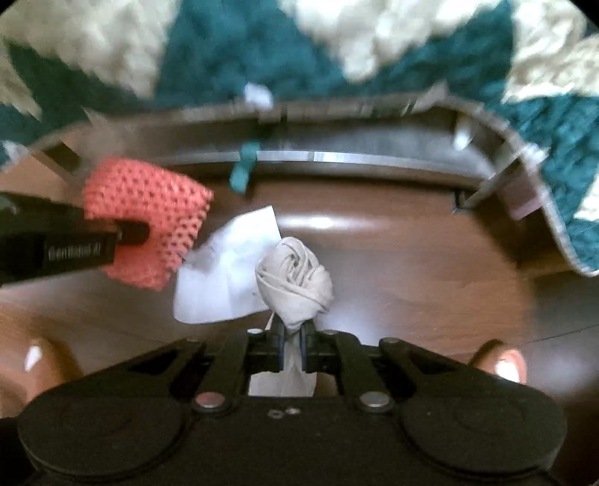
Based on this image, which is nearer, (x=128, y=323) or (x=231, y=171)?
(x=231, y=171)

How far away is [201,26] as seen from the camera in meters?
0.10

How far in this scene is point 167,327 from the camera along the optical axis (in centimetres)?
33.1

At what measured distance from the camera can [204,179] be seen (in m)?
0.38

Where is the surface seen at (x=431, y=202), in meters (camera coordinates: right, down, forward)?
(0.193, -0.074, 0.357)

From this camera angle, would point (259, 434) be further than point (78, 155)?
No

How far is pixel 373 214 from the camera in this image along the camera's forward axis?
35.6 cm

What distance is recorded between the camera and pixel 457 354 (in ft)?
1.01

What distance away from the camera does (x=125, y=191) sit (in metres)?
0.16

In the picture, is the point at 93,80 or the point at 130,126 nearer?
the point at 93,80

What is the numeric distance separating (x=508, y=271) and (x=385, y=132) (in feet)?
0.93

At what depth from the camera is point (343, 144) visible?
261 millimetres

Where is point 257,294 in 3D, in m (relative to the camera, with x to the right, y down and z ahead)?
(-0.044, 0.047, 0.327)

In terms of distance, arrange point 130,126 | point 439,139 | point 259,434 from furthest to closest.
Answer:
point 439,139 → point 130,126 → point 259,434

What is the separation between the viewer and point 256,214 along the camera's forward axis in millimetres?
348

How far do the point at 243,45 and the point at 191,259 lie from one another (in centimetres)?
28.0

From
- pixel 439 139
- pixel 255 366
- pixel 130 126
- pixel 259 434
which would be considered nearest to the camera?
pixel 259 434

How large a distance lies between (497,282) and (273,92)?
38.1cm

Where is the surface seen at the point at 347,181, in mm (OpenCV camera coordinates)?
(71, -101, 368)

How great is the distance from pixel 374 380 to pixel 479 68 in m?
0.19

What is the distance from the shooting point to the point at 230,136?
0.876 ft

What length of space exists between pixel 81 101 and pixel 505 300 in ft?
1.76

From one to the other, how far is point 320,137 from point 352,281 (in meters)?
0.17
